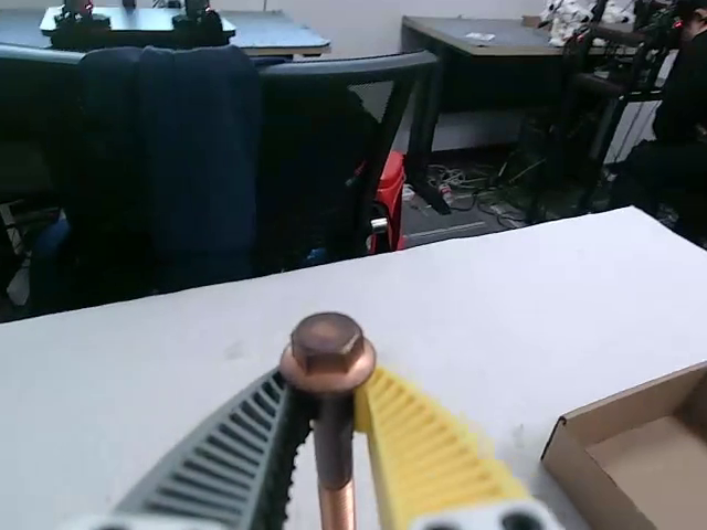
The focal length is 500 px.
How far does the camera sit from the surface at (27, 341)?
49 cm.

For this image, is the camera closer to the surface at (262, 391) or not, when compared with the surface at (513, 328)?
Yes.

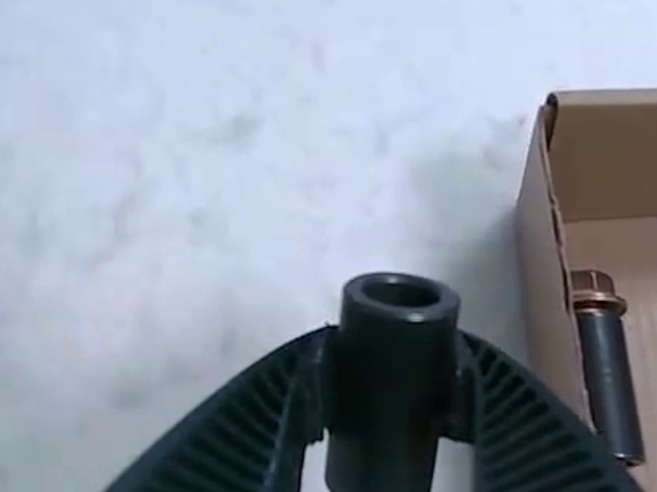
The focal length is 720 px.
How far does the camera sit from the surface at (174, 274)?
21 cm.

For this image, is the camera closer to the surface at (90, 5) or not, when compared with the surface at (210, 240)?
No.

